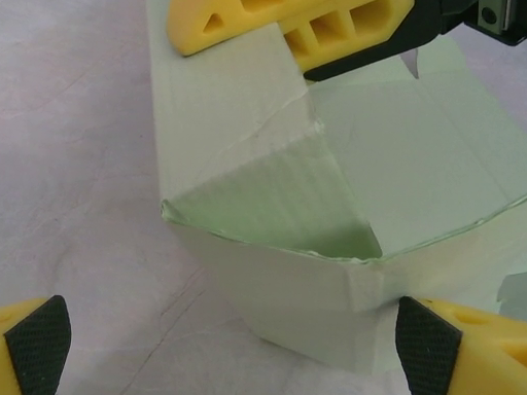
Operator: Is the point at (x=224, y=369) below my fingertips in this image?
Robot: Yes.
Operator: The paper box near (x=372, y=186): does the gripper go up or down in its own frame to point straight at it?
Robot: Move down.
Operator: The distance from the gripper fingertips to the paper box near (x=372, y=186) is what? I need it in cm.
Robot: Distance is 14.5 cm.
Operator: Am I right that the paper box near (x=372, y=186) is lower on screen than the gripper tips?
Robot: No.
